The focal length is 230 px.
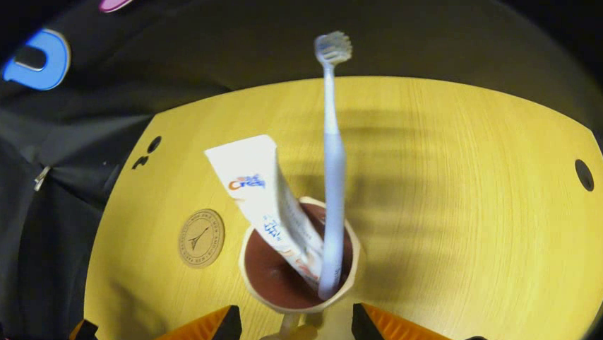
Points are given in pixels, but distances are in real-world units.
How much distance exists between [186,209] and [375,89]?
0.356 metres

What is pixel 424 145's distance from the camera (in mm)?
235

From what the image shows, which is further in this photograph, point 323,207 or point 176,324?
point 176,324

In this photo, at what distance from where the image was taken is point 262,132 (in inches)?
13.52

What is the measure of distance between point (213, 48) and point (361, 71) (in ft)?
0.723

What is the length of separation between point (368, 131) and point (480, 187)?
154 millimetres

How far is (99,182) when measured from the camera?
63.8 centimetres

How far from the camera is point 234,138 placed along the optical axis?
362mm

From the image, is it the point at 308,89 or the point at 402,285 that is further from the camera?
the point at 308,89

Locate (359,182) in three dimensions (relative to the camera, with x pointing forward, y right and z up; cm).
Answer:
(24.2, 6.4, -1.4)

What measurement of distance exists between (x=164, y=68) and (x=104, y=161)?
601mm

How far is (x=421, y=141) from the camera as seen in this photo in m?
0.240

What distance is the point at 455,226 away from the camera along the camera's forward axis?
0.178 metres

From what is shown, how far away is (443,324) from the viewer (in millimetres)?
129

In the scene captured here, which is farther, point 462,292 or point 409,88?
point 409,88

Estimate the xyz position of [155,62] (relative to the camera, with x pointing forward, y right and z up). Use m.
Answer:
(0.294, -0.245, 0.232)

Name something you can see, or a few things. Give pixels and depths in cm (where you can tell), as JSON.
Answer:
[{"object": "wooden desktop", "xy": [474, 231], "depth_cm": 16.7}, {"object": "cream cup", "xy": [355, 261], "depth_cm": 11.5}, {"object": "pale blue toothbrush", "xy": [332, 161]}, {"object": "round coaster", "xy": [200, 239], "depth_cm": 27.9}, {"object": "white toothpaste tube", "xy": [263, 198]}]

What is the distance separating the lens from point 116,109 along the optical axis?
1.511ft
